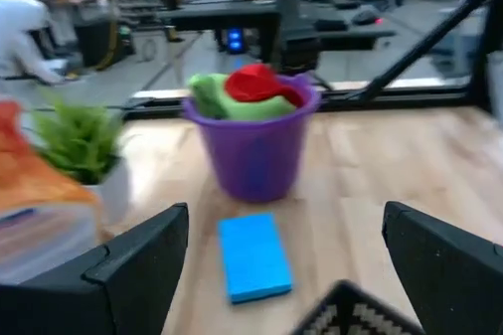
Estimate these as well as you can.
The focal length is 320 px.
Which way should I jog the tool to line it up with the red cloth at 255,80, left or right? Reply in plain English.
I'd say left.
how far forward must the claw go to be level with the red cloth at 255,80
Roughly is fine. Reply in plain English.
Something like 12 inches.
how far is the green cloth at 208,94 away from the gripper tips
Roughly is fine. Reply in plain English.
I estimate 12 inches.
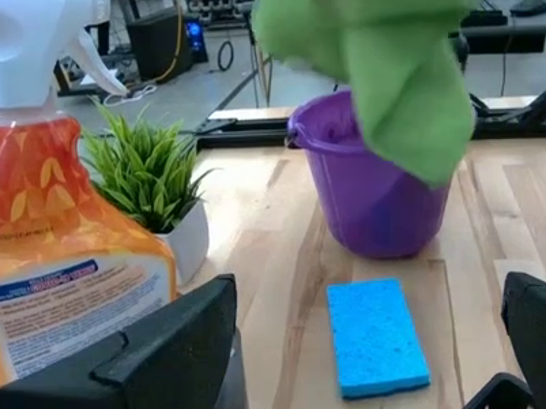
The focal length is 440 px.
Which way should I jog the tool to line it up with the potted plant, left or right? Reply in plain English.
I'd say left.
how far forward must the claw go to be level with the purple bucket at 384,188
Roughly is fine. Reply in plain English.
Something like 10 inches.
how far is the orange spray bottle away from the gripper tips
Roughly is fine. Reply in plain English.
I estimate 7 inches.
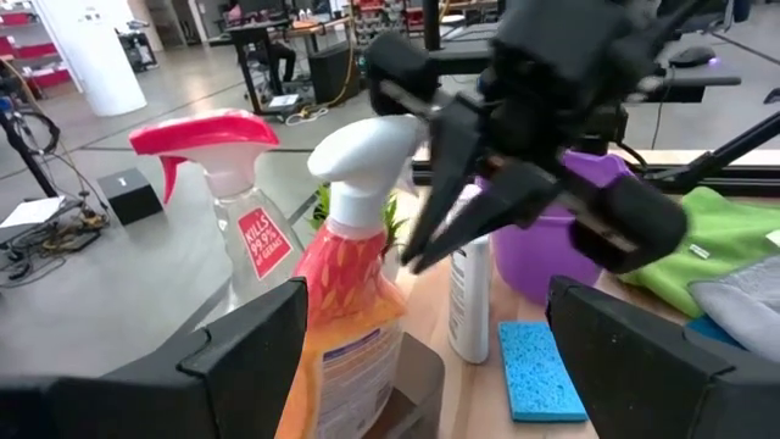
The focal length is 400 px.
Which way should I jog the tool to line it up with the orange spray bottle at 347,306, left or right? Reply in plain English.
I'd say left.
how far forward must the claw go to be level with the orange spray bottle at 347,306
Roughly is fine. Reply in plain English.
Something like 4 inches.
